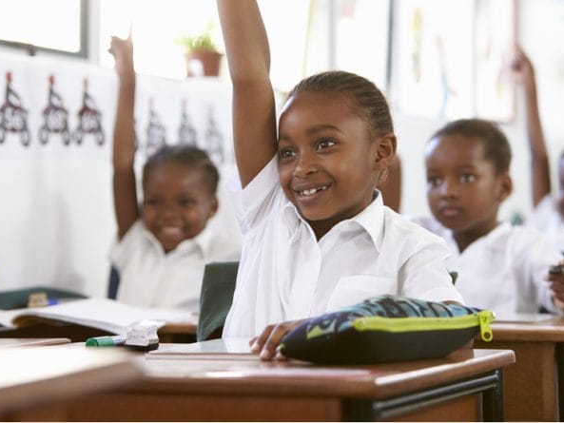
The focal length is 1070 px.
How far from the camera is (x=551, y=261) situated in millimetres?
3014

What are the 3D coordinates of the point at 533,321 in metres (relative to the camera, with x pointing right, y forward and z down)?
(0.57, 2.42, 0.25)

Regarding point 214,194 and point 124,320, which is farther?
point 214,194

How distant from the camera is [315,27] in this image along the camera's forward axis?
532 cm

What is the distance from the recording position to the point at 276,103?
7.14 feet

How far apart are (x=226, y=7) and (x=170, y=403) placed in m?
1.00

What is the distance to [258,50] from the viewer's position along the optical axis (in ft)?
7.02

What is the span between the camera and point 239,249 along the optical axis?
3.57m

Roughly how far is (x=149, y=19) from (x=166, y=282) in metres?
1.30

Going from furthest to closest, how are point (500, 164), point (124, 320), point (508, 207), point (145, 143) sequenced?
point (508, 207) → point (145, 143) → point (500, 164) → point (124, 320)

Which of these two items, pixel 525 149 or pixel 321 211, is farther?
pixel 525 149

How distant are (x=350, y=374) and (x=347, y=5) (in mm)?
4378

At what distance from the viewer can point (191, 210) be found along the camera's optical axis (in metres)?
3.63

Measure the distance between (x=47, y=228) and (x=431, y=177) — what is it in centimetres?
131

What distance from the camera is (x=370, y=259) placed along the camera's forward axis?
198cm

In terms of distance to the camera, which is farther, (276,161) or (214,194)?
(214,194)

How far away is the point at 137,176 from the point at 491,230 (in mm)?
1407

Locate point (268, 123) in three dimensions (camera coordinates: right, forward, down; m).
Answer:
(-0.03, 2.10, -0.17)

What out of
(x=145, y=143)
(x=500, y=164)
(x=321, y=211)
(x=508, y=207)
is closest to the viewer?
(x=321, y=211)

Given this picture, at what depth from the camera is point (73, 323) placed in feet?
9.23

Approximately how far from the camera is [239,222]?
7.06ft

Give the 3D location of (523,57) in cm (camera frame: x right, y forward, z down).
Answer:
(106, 469, -68)

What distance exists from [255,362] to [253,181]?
0.68 meters
